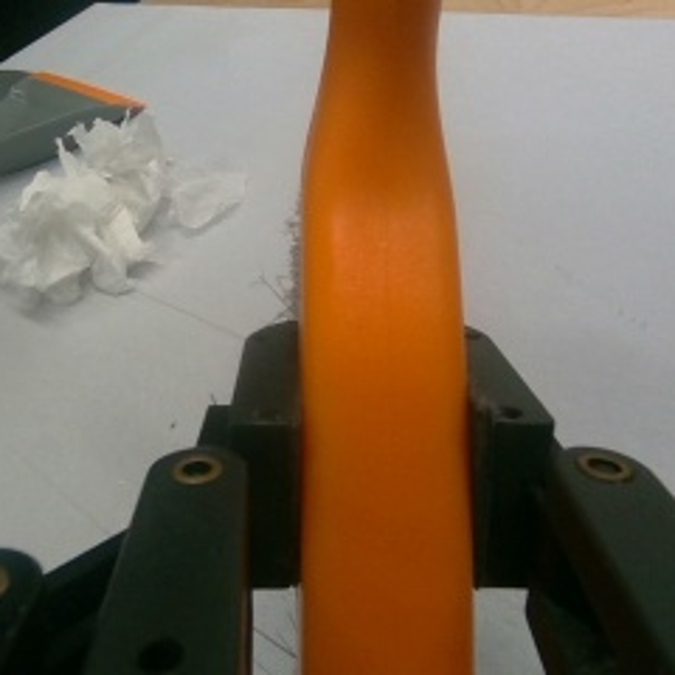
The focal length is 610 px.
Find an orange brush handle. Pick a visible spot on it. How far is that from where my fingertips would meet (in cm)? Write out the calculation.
Where the fingertips would meet: at (356, 384), depth ≈ 11.2 cm
Orange brush handle: at (386, 507), depth ≈ 7.6 cm
Ahead = object depth − fingertip depth = 7.6 − 11.2 = -3.6 cm
Right of the fingertips ≈ 0.1 cm
Down from the fingertips ≈ 1.3 cm
Distance = √(ahead² + right² + down²) = √((-3.6)² + 0.1² + 1.3²) = 3.8 cm
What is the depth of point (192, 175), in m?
0.36
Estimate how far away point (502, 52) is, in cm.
36.9
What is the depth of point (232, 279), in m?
0.29
